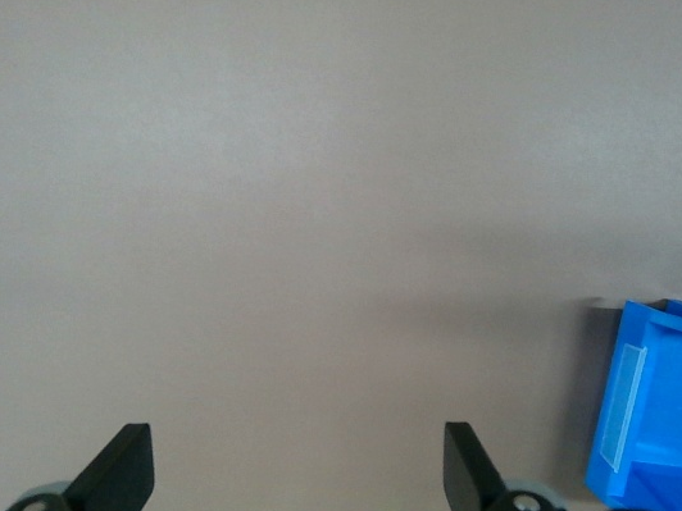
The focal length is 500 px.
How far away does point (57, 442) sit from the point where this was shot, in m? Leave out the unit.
0.705

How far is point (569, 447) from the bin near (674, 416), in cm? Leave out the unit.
14.0

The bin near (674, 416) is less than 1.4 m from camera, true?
Yes.

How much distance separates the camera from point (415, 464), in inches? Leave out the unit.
26.9

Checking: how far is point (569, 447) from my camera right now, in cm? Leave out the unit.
66.8

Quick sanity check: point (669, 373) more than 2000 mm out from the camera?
No.

